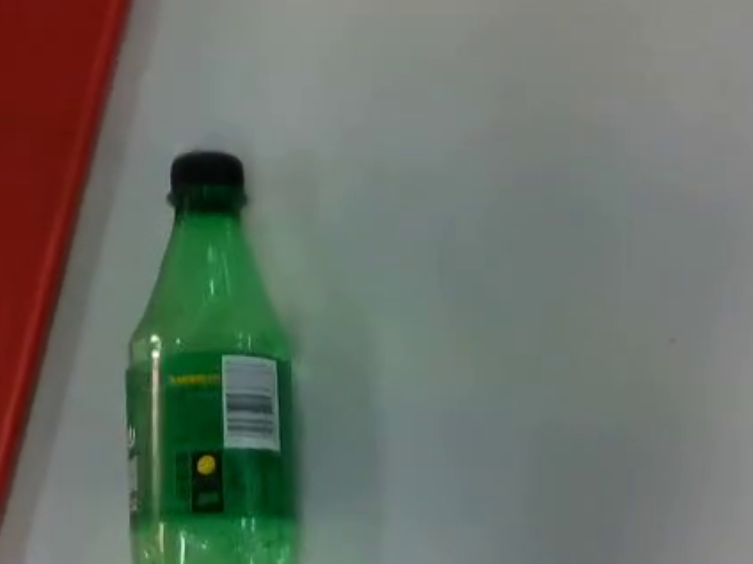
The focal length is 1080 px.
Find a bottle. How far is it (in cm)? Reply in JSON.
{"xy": [210, 424], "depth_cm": 37.6}
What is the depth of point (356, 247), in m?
0.451
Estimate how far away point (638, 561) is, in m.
0.417
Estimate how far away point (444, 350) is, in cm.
43.9
